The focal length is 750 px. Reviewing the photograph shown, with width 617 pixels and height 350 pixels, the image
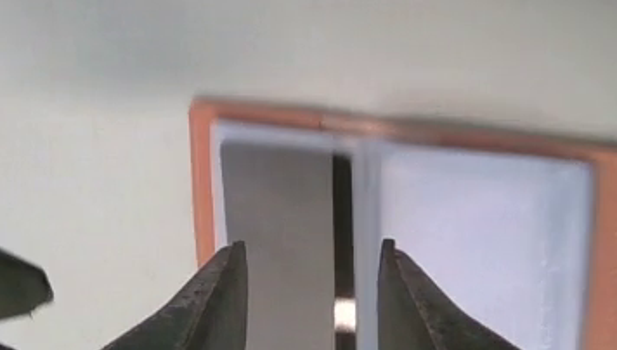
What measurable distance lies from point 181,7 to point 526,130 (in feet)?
0.439

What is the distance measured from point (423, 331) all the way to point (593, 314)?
0.453ft

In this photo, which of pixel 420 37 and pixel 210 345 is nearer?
pixel 210 345

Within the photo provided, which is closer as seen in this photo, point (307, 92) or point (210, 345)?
point (210, 345)

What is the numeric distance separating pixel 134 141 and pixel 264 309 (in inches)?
3.46

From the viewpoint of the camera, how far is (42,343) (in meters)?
0.380

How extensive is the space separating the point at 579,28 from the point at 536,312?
0.277ft

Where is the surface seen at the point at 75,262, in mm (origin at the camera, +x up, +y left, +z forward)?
(-41, 109, 349)

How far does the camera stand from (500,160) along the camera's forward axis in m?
0.225

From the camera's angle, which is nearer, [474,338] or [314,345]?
[474,338]

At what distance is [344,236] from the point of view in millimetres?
255

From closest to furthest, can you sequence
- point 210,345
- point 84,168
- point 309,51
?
point 210,345, point 309,51, point 84,168

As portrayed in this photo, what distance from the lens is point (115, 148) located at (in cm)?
31.5

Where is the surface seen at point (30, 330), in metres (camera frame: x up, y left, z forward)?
(-0.079, 0.143, 0.384)

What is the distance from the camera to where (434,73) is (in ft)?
0.755

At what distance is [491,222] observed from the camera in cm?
22.7

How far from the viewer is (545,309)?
0.730 ft

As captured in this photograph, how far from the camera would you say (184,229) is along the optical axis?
305 mm

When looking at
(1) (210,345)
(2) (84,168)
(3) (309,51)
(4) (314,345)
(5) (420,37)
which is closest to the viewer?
(1) (210,345)

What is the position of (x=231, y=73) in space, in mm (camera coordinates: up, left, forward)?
(37, 28, 272)

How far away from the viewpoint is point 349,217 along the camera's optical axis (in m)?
0.252

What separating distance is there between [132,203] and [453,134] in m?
0.148
